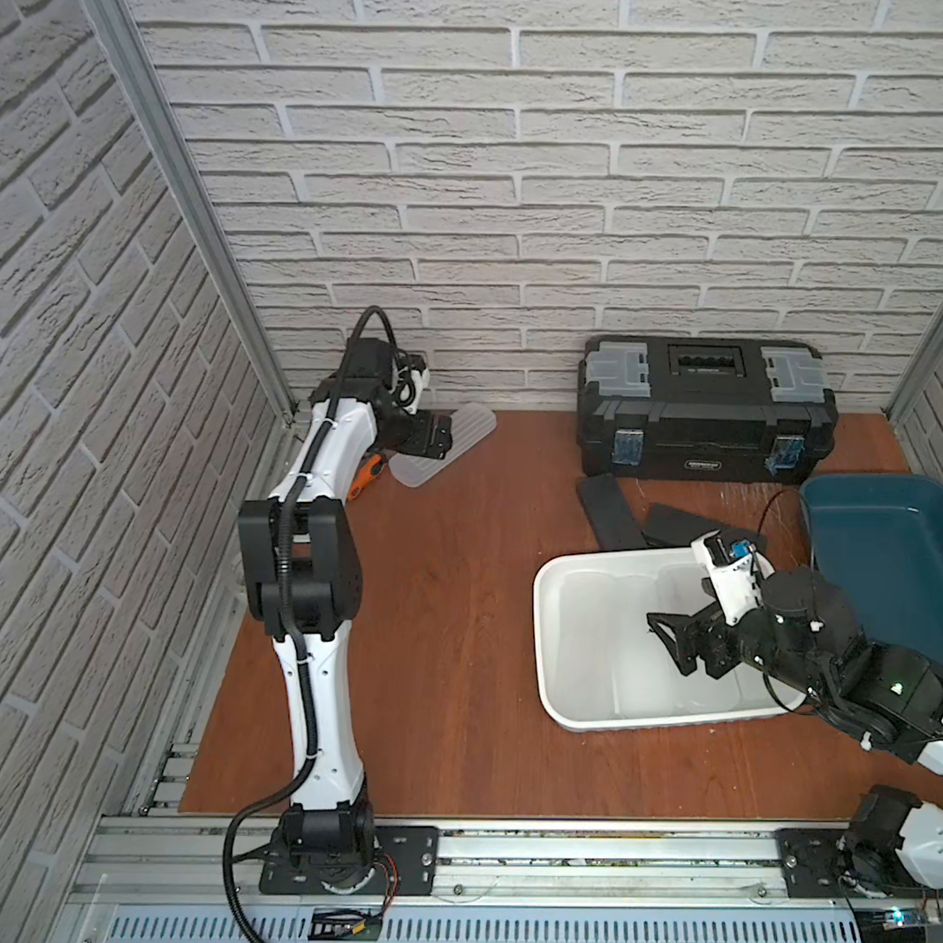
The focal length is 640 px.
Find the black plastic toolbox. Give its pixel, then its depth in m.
(665, 407), 0.994 m
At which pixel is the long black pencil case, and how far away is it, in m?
(613, 528), 1.043 m
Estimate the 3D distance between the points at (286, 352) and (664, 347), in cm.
68.2
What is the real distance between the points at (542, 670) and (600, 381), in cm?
45.6
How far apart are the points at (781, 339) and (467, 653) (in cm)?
77.6
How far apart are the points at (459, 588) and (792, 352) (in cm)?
67.2
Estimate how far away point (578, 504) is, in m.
1.09
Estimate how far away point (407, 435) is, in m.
0.91
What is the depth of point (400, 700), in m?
0.88
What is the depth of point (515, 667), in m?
0.91
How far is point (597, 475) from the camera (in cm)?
110.9
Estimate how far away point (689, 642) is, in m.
0.66
